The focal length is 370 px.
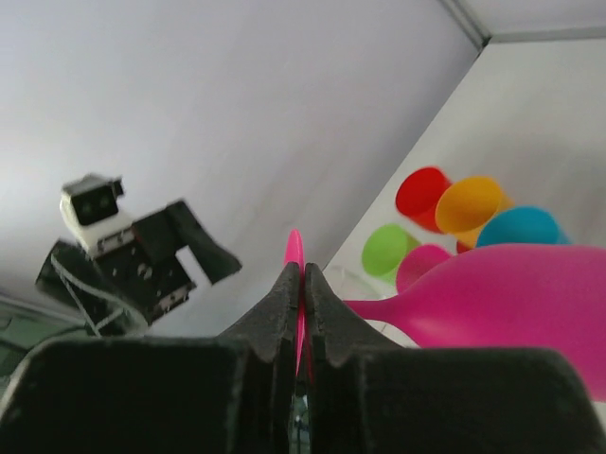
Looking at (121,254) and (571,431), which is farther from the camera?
(121,254)

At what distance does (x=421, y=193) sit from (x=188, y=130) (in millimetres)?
466

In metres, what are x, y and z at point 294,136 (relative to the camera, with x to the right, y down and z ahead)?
(-0.024, -0.198, 0.814)

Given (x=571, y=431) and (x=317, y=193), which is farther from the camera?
(x=317, y=193)

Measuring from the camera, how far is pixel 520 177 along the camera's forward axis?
60.0cm

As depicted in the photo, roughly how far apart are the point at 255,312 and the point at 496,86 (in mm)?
807

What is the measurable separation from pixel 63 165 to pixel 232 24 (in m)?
0.412

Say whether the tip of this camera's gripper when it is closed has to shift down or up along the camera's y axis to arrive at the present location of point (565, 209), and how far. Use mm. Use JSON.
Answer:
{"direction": "up", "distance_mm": 41}

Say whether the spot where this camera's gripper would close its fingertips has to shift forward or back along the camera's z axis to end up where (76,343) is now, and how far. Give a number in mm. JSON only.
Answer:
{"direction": "back", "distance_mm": 115}

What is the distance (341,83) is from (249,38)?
21.4 cm

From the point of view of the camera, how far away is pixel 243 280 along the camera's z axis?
0.916 metres

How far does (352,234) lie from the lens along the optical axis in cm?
87.2

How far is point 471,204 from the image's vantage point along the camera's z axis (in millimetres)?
491

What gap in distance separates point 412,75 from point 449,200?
0.482 meters

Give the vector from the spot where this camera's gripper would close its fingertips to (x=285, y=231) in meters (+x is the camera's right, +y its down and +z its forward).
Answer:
(-0.048, -0.006, 0.752)

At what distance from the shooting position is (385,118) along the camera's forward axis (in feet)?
2.850

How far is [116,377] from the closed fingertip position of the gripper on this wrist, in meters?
0.118

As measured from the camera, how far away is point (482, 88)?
0.759 m

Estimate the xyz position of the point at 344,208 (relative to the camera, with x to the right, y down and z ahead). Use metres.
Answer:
(0.096, -0.046, 0.930)

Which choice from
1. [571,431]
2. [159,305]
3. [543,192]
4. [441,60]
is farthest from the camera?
[441,60]

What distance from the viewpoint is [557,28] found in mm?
678

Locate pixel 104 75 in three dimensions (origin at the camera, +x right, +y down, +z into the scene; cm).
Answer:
(-35.8, -26.9, 65.0)

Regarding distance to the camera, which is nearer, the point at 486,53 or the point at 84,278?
the point at 84,278

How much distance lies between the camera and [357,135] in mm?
862

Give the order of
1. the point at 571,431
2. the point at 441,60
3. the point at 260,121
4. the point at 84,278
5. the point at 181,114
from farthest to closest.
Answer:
the point at 441,60 → the point at 260,121 → the point at 181,114 → the point at 84,278 → the point at 571,431

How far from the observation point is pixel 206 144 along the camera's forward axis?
75.6cm

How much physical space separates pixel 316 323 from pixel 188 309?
877 mm
